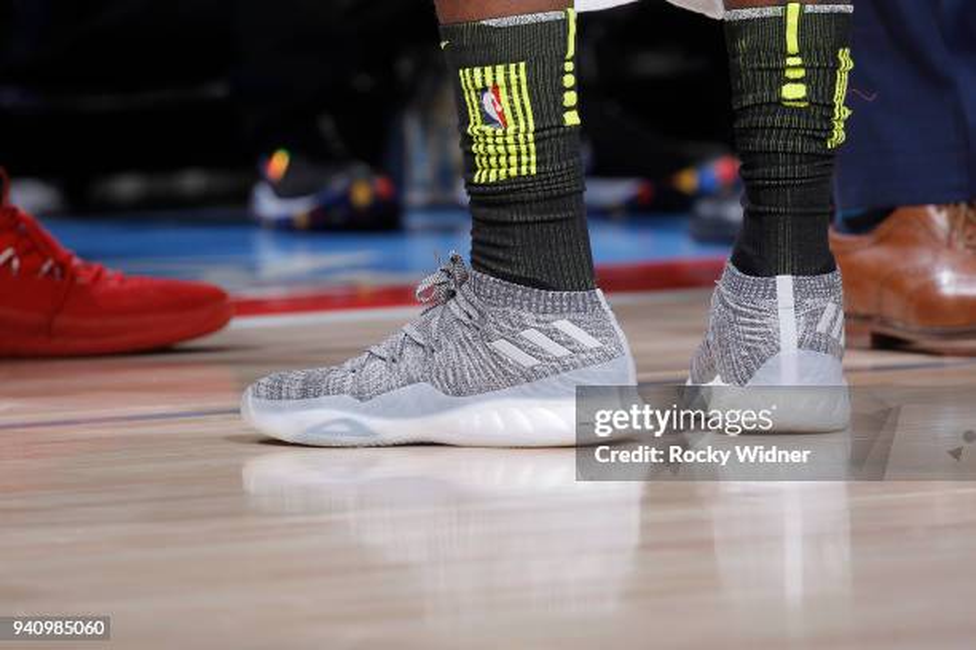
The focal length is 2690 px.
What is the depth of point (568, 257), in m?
2.192
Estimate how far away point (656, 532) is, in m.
1.850
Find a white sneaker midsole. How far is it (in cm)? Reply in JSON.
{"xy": [439, 413], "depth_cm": 219.2}
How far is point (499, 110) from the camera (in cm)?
216.8
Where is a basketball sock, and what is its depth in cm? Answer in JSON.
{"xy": [522, 147], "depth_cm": 216.8}
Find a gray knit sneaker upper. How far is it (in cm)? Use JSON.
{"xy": [468, 341], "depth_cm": 221.1}
